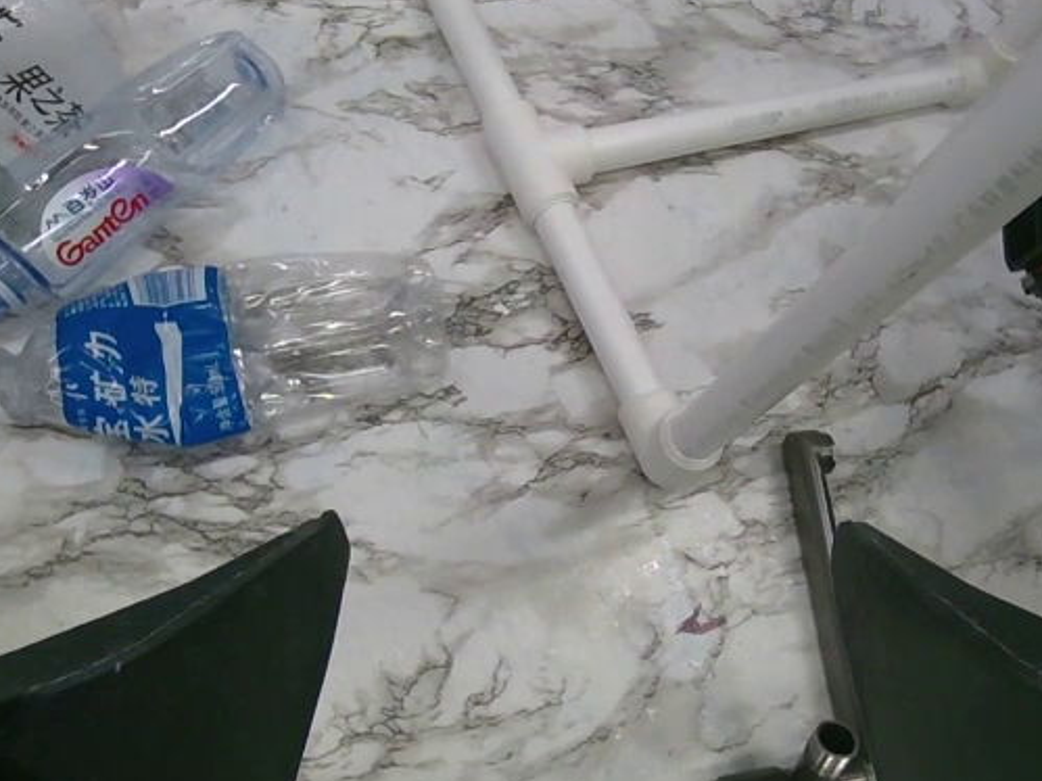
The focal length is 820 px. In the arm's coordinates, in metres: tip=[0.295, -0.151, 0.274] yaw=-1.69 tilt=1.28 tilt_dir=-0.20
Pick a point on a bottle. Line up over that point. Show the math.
Bottle: pixel (184, 353)
Where the gripper would land: (458, 683)
Offset right in the picture ≈ -0.134 m
Offset up in the picture ≈ 0.132 m
Picture right, in the arm's axes = (cos(yaw), sin(yaw)) = (cos(-1.69), sin(-1.69)) = (-0.119, -0.993)
Picture up, in the arm's axes = (-sin(yaw), cos(yaw)) = (0.993, -0.119)
Move = offset right × picture right + offset up × picture up = -0.134 × (-0.119, -0.993) + 0.132 × (0.993, -0.119) = (0.147, 0.117) m
Target = tip + move = (0.295, -0.151) + (0.147, 0.117) = (0.442, -0.034) m
Distance to move = √(0.147² + 0.117²) = 0.188 m
Lined up before the move (within 0.02 m)? 0.188 ≥ 0.02, so no
